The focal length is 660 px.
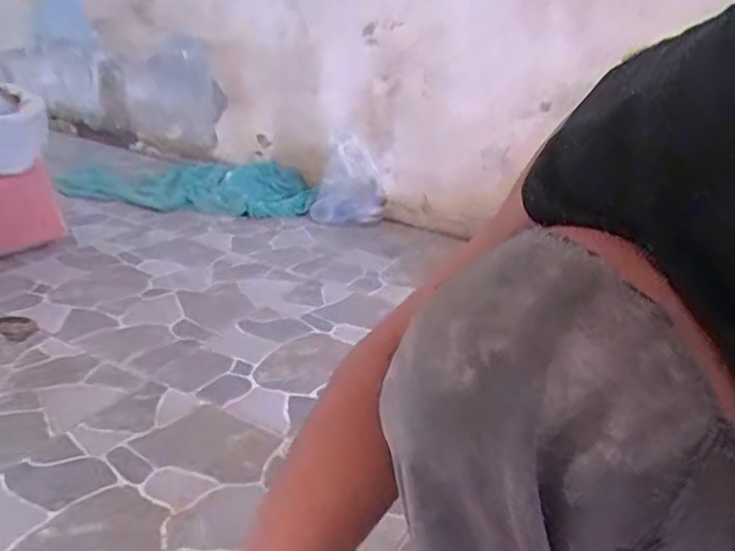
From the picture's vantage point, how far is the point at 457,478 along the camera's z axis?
0.759 feet

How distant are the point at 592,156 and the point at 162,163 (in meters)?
1.367

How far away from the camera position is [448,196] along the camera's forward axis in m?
1.416

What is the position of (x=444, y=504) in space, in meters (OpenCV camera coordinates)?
(0.029, 0.084, 0.242)

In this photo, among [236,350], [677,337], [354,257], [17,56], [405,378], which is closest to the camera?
[677,337]

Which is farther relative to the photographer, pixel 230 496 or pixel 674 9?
pixel 674 9

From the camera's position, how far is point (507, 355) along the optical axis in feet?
0.683

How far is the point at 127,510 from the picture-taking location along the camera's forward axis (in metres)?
0.667

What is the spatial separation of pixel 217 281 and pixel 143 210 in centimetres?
25.4

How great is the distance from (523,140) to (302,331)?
70.8cm

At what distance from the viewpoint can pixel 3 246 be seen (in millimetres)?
1065

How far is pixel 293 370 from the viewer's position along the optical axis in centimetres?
91.5

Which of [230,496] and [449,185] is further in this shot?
[449,185]

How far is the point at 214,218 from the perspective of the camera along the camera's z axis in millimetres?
1327

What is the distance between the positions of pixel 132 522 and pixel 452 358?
0.551 metres

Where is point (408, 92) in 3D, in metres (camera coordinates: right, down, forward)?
(0.082, -0.369, 1.321)

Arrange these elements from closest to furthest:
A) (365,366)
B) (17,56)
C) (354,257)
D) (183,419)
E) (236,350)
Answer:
(365,366) → (183,419) → (236,350) → (354,257) → (17,56)

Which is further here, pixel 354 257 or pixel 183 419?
pixel 354 257

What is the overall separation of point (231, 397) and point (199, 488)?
16.4 centimetres

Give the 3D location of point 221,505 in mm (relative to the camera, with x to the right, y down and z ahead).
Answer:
(-152, 240, 684)

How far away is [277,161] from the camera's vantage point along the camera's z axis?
145.7 cm

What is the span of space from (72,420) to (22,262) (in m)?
0.400

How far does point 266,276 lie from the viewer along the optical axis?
45.03 inches
